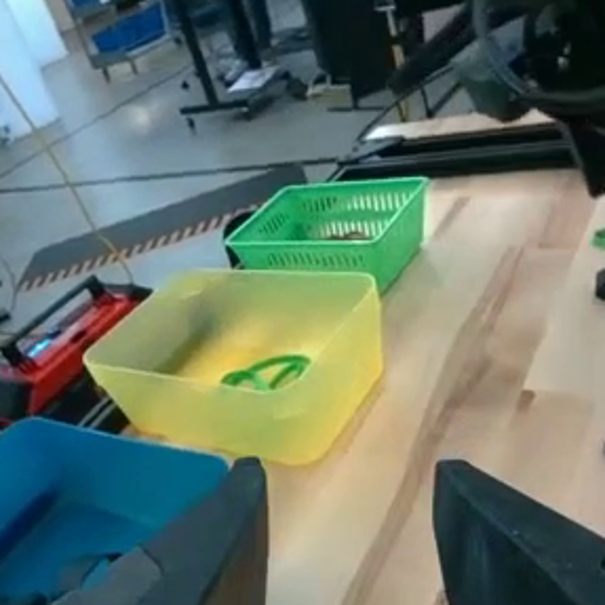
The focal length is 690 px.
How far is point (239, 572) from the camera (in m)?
0.078
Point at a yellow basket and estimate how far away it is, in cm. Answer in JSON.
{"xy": [226, 319], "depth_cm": 55.4}
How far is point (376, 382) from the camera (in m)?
0.466
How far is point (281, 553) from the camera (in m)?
0.370
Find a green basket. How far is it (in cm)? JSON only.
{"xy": [315, 211], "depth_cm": 65.6}
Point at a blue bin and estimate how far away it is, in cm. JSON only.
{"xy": [66, 492], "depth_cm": 45.5}
